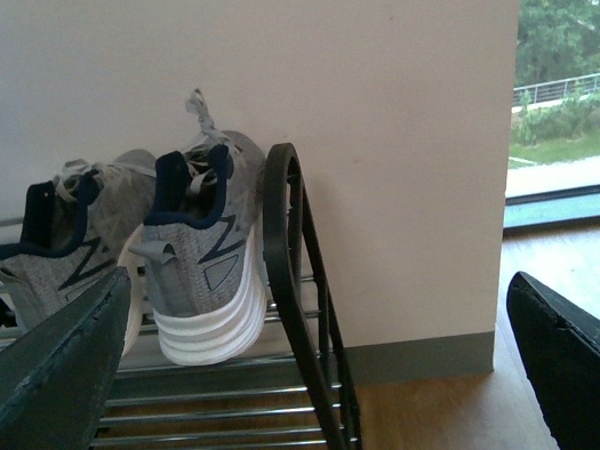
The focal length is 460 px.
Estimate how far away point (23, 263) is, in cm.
30.0
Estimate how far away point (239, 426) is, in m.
0.787
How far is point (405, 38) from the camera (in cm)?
47.4
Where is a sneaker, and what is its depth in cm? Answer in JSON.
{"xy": [199, 244], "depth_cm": 29.9}
